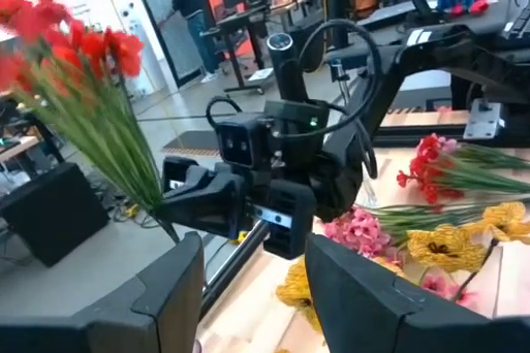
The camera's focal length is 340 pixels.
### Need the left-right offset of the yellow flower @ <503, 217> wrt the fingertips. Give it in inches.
right 4.8

